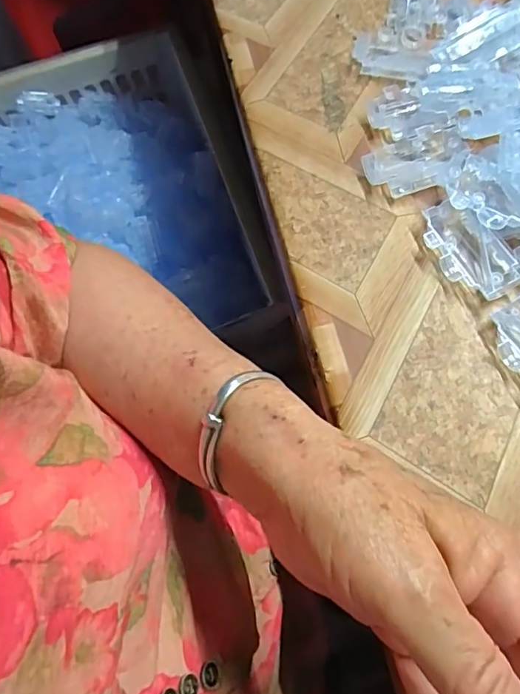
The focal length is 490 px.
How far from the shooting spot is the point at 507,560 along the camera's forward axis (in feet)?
0.530

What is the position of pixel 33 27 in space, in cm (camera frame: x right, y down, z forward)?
(-57.6, -81.9, 121.4)

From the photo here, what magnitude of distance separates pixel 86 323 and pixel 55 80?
0.794 meters

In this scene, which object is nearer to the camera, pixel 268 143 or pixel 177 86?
pixel 268 143

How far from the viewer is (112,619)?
223 millimetres

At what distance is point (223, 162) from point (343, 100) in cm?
53.0

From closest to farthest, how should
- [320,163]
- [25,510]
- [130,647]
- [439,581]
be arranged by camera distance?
[439,581] → [25,510] → [130,647] → [320,163]

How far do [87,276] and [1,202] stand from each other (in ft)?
0.197

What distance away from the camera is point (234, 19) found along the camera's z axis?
38.8 centimetres

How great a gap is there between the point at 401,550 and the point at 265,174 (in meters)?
0.262

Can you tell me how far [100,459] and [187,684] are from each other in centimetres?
11.9

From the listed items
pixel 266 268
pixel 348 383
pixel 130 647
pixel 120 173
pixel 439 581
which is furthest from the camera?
pixel 120 173

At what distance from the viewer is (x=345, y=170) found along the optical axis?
0.327m

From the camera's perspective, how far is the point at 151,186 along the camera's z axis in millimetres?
717

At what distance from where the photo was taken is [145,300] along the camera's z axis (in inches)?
10.56

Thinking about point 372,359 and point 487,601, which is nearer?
point 487,601

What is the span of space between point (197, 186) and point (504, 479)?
2.017 feet

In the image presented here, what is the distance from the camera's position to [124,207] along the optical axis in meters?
0.715

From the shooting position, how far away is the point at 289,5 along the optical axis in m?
0.382

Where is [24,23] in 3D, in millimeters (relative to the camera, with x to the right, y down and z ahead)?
(-601, -830, 1216)

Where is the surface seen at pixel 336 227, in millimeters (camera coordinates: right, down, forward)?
(51, -80, 313)

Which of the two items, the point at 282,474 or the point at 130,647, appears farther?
the point at 130,647

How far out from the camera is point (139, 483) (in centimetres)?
24.8
